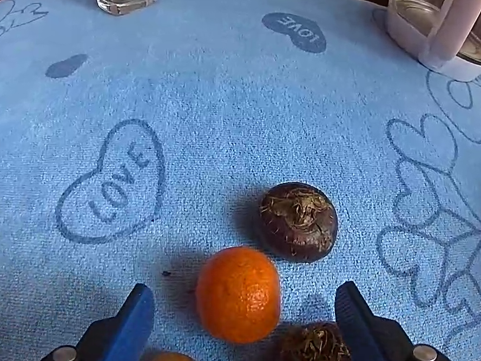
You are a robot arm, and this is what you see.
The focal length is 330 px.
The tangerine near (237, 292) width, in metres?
Best guess: 0.032m.
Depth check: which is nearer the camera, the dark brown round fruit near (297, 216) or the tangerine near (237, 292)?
The tangerine is the nearer one.
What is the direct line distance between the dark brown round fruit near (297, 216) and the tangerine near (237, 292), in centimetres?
roughly 5.1cm
